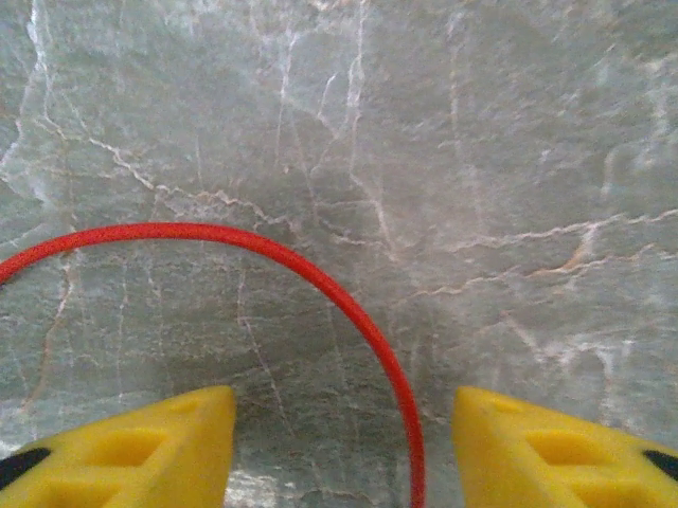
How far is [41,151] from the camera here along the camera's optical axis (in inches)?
3.53

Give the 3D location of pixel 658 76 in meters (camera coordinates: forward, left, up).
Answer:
(0.104, -0.080, 0.044)

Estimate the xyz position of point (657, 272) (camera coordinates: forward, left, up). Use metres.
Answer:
(0.108, -0.082, -0.006)

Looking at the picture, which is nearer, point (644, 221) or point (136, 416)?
point (136, 416)

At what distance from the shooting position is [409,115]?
0.098 meters

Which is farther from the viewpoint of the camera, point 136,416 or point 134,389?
point 134,389

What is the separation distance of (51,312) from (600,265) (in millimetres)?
133

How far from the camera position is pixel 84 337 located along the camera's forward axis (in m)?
0.093

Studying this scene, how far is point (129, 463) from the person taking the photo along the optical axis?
7.3 cm

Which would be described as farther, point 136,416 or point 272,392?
point 272,392

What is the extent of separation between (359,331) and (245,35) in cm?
7.3

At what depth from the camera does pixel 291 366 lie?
3.89 inches

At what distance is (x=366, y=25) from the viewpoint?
0.095m

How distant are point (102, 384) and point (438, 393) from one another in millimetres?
80

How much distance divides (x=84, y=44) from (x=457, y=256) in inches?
3.81

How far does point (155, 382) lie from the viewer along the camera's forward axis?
0.314 feet

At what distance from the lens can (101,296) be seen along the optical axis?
0.306 ft

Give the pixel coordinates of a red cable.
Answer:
(266,247)
